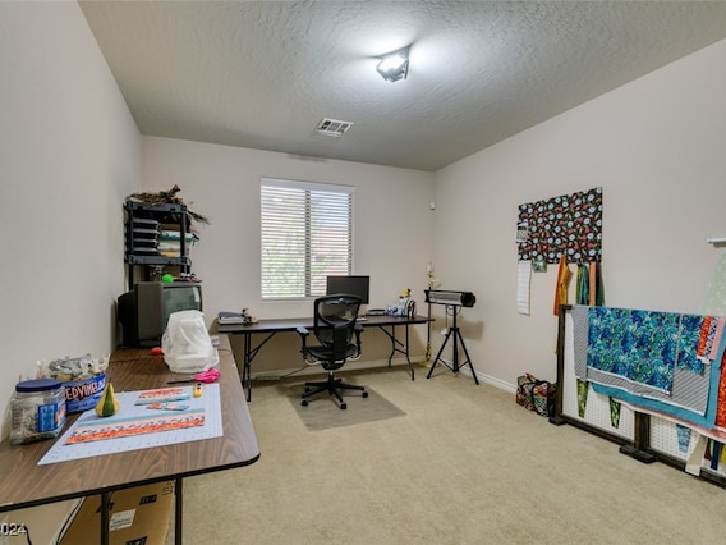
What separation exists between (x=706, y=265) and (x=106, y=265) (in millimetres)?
3803

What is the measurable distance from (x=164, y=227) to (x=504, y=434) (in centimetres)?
340

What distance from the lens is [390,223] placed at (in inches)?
192

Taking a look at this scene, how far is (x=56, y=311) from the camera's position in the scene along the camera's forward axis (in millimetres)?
1568

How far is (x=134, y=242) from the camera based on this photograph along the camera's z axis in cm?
282

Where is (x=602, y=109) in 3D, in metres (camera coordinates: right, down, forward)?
(1.92, -1.30, 2.87)

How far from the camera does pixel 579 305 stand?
9.69 ft

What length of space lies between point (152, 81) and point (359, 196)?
2586 mm

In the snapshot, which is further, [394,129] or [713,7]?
[394,129]

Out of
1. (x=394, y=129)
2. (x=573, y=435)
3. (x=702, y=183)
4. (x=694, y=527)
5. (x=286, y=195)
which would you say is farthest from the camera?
(x=286, y=195)

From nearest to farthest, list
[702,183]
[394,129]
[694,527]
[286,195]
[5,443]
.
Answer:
1. [5,443]
2. [694,527]
3. [702,183]
4. [394,129]
5. [286,195]

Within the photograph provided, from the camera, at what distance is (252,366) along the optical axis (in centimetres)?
416

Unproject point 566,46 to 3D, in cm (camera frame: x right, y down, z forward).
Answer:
(126, -139, 222)

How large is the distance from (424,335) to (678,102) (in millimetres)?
3539

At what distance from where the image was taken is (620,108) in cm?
274

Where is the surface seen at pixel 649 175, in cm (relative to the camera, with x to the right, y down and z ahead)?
(205, -69, 256)

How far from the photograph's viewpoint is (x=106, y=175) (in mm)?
2321

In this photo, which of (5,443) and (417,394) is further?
(417,394)

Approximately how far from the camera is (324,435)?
2756 mm

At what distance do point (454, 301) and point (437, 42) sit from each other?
268cm

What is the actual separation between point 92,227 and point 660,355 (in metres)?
3.58

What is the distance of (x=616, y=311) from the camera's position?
2634mm
